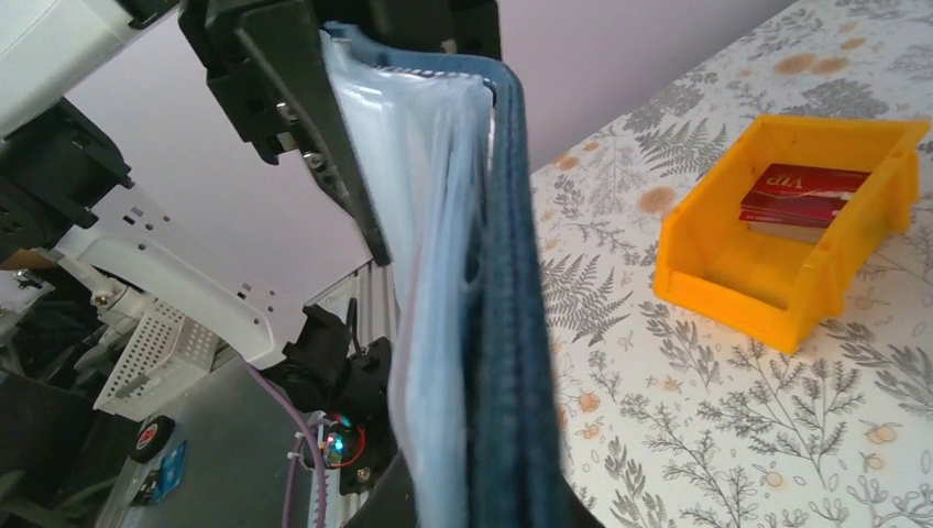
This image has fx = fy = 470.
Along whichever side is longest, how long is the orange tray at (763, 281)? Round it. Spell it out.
Seven inches
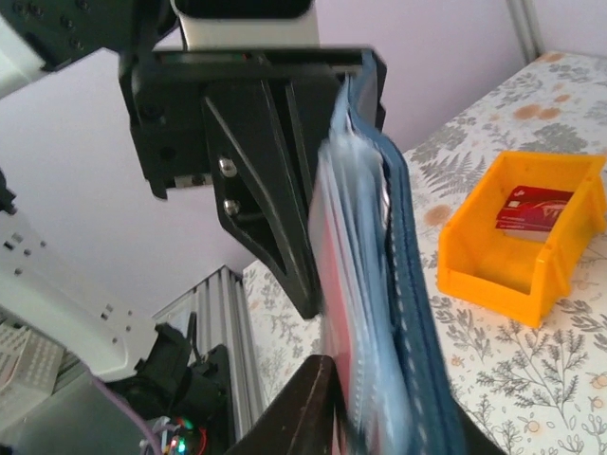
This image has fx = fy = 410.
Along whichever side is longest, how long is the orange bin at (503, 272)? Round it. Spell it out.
Seven inches
